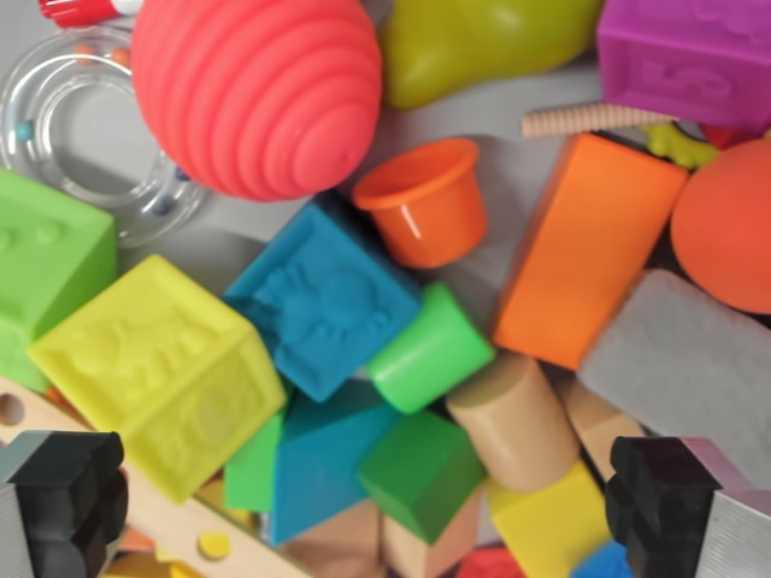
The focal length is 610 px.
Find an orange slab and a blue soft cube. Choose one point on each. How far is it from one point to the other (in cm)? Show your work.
Orange slab: pixel (608, 199), depth ≈ 23.7 cm
Blue soft cube: pixel (325, 295), depth ≈ 21.8 cm
Difference across the image ≈ 11.4 cm
Depth difference = 23.7 − 21.8 = 1.9 cm
Total distance = √(difference across the image² + depth difference²) = √(11.4² + 1.9²) = 11.6 cm
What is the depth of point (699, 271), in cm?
21.2
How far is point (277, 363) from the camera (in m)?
0.223
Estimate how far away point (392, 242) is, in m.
0.229
